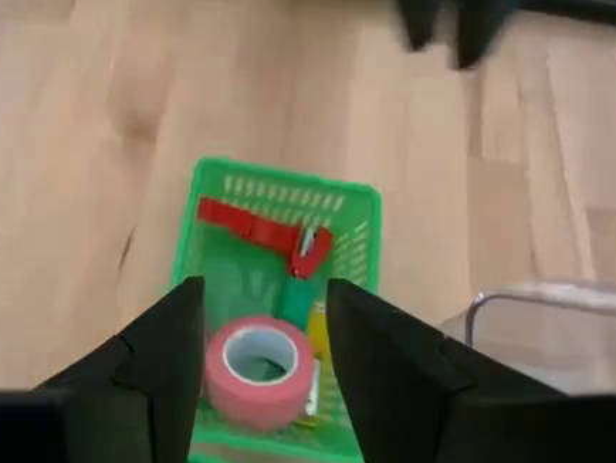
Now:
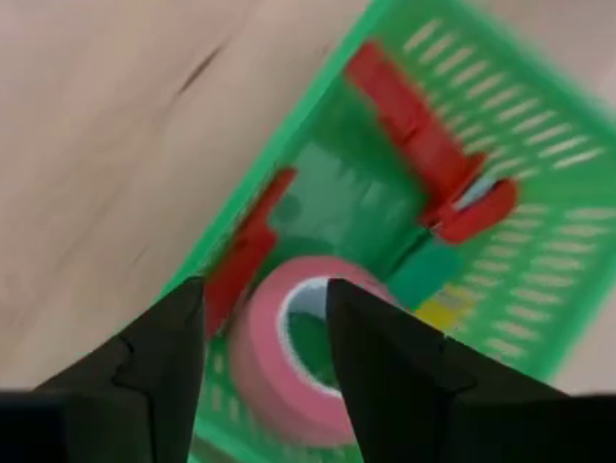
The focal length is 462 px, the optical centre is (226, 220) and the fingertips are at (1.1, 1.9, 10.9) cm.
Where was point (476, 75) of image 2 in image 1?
[265, 189]
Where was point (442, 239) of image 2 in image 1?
[300, 278]
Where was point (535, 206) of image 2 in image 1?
[342, 235]
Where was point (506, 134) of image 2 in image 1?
[301, 207]
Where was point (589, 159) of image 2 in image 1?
[343, 201]
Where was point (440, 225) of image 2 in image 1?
[297, 270]
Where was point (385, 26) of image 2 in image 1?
[204, 187]
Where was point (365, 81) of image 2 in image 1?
[213, 217]
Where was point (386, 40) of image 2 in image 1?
[212, 193]
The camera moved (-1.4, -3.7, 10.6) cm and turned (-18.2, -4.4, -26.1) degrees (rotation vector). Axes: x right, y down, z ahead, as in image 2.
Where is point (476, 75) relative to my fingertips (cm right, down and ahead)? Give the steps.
Match in image 1: (265, 189)
Lens distortion: small
Without the rotation = (265, 189) rotated by (18.2, 4.4, 26.1) degrees = (349, 69)
Disparity in x = 349 − 476 = -127 px
Pixels from centre = 349 − 226 = 123 px
Depth = (focal length × move right − pixels from centre × move ahead) / disparity = (462 × (-1.4) − 123 × 10.6) / (-127) = (-646.8 − 1303.8) / (-127) = -1950.6 / (-127) = 15.4 cm
Right of the camera = (x − centre x) × depth / focal length = (476 − 226) × 15.4 / 462 = 8.3 cm
Down from the camera = (y − centre y) × depth / focal length = (75 − 220) × 15.4 / 462 = -4.8 cm
Offset = (right, down, depth) − fingertips = (8.3, -4.8, 15.4) − (1.1, 1.9, 10.9) = (7.2, -6.7, 4.5) cm
Between the fingers? no
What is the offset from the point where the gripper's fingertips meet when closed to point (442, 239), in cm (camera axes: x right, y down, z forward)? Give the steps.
Match in image 1: (300, 278)
Lens distortion: small
Without the rotation = (300, 278) rotated by (18.2, 4.4, 26.1) degrees = (336, 170)
Disparity in x = 336 − 442 = -106 px
Pixels from centre = 336 − 226 = 110 px
Depth = (focal length × move right − pixels from centre × move ahead) / disparity = (462 × (-1.4) − 110 × 10.6) / (-106) = (-646.8 − 1166) / (-106) = -1812.8 / (-106) = 17.1 cm
Right of the camera = (x − centre x) × depth / focal length = (442 − 226) × 17.1 / 462 = 8.0 cm
Down from the camera = (y − centre y) × depth / focal length = (239 − 220) × 17.1 / 462 = 0.7 cm
Offset = (right, down, depth) − fingertips = (8.0, 0.7, 17.1) − (1.1, 1.9, 10.9) = (6.9, -1.2, 6.2) cm
Between the fingers? no
